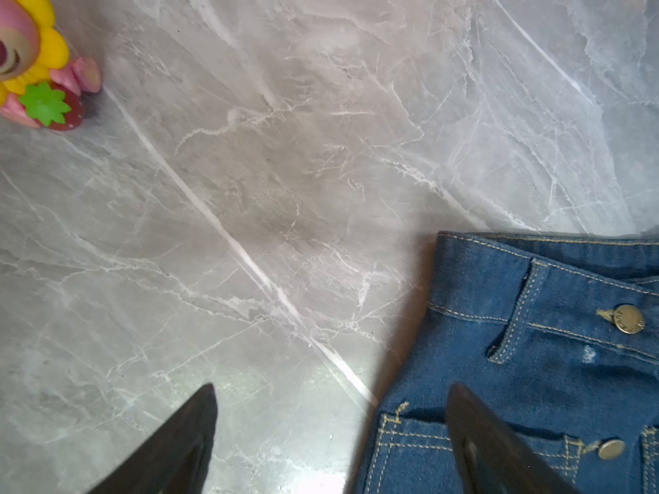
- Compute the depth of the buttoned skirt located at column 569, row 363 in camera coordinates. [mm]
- 169 mm
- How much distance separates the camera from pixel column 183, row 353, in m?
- 0.158 m
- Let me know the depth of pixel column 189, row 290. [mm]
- 159 mm
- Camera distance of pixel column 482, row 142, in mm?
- 181 mm
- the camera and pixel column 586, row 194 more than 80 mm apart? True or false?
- true
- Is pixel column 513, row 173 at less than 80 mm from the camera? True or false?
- false
